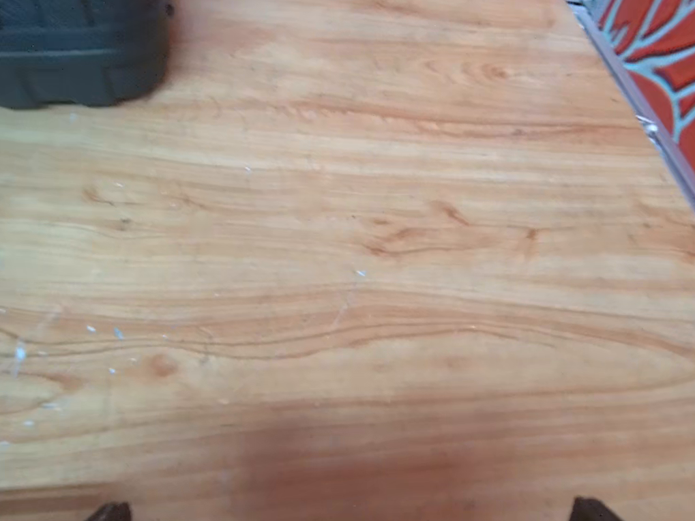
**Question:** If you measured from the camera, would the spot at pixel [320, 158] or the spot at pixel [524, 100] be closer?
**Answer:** It looks like the spot at pixel [320, 158] is nearer.

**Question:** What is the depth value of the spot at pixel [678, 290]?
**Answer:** Close to 8.5 inches.

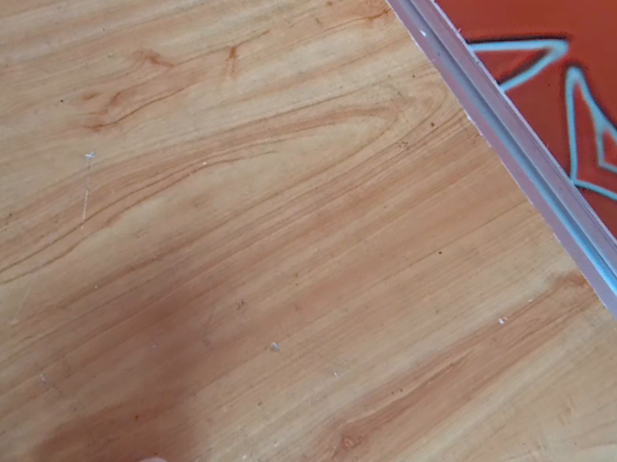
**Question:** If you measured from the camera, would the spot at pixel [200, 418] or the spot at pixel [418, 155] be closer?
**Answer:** It looks like the spot at pixel [200, 418] is nearer.

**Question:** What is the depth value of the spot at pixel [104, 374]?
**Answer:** Close to 7.3 inches.

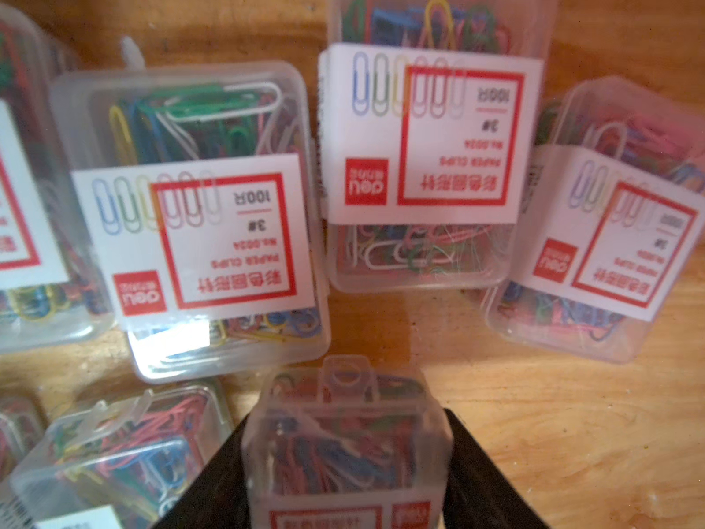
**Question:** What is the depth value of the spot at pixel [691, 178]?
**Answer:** Close to 3.2 inches.

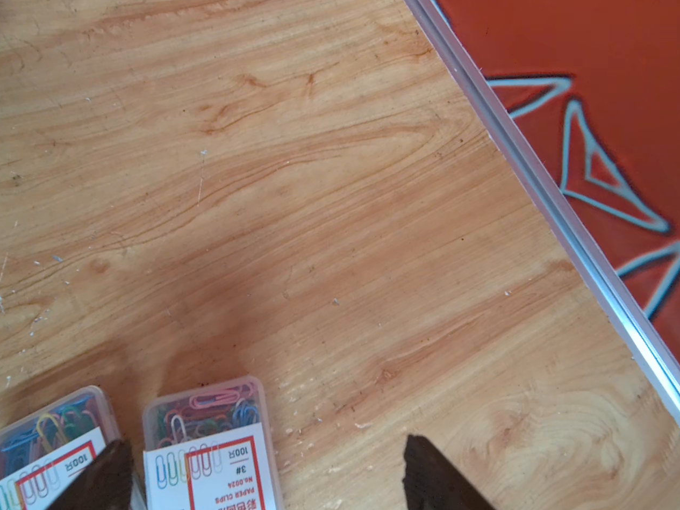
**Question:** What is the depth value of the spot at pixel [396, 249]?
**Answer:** Close to 8.9 inches.

